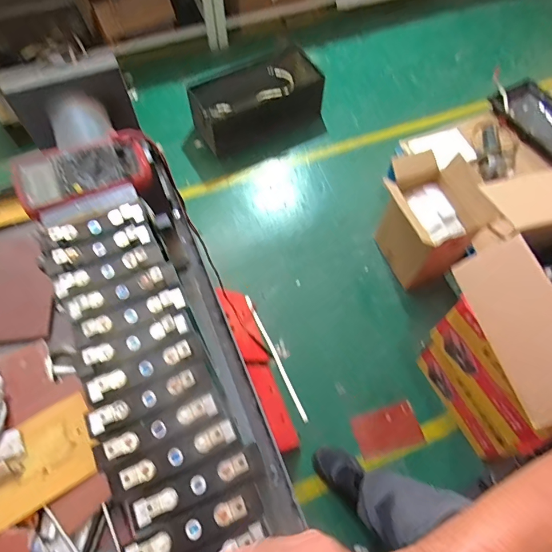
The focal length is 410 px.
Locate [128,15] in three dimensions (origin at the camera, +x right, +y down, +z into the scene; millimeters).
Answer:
(-742, -1316, 2067)

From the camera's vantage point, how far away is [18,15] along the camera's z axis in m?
1.892

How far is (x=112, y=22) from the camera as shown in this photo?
2081 mm

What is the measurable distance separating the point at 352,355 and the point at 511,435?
0.548m

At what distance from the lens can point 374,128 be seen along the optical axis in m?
2.075

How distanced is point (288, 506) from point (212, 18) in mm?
2197

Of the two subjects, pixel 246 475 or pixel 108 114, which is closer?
pixel 246 475

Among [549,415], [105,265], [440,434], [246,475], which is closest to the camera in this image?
[246,475]

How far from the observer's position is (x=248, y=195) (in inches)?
70.96

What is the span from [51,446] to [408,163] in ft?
4.292

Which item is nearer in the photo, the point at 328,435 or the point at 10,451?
the point at 10,451

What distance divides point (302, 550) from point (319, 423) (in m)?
1.127

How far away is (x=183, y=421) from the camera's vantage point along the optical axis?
0.426m

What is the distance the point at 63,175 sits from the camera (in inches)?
22.36

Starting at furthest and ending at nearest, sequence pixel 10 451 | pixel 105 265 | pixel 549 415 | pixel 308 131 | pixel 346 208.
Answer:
pixel 308 131 > pixel 346 208 > pixel 549 415 > pixel 10 451 > pixel 105 265

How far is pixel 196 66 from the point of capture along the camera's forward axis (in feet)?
7.474

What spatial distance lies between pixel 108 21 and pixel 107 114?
171.3 cm

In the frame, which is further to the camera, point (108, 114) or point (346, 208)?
point (346, 208)

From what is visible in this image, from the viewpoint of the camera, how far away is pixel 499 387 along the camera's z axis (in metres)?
1.058

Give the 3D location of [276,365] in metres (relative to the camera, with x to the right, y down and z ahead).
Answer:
(0.003, 0.319, 1.464)

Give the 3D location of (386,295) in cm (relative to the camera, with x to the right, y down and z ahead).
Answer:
(42.4, 7.4, 158.0)

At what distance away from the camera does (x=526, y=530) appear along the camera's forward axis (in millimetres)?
319

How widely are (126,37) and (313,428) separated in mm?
2128
